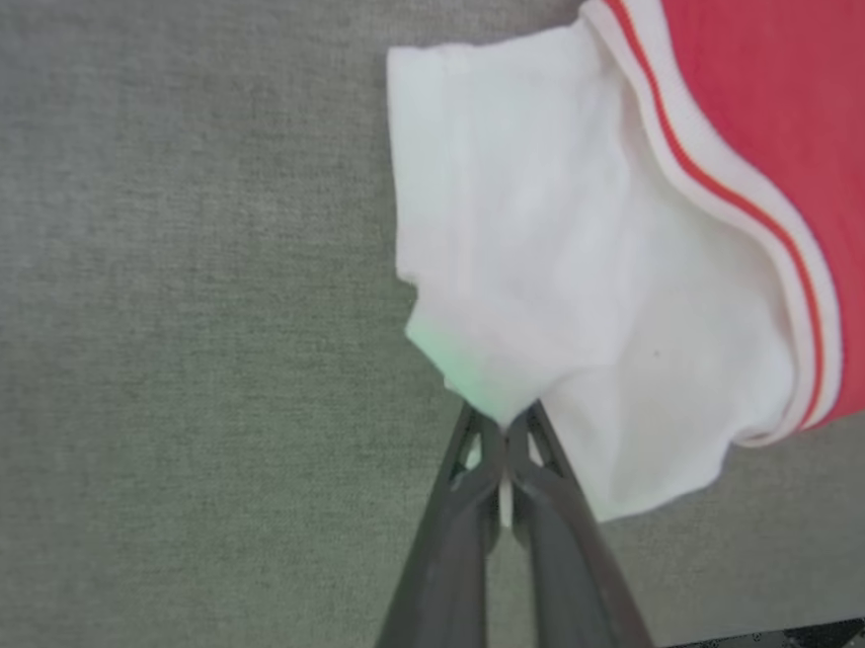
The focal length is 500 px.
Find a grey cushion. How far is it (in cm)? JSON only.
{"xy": [159, 409], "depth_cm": 12.2}
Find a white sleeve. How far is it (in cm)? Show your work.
Pixel: (601, 306)
Edge pixels: (396, 49), (719, 467)
Size in pixels = sqrt((719 - 396)**2 + (467 - 49)**2) = 528 px
Real size ~ 13.3 cm
Depth = focal length * real size / size in pixels = 500 * 13.3 / 528 = 12.6 cm
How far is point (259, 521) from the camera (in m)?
0.131
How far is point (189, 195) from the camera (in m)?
0.118
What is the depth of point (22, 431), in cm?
11.6
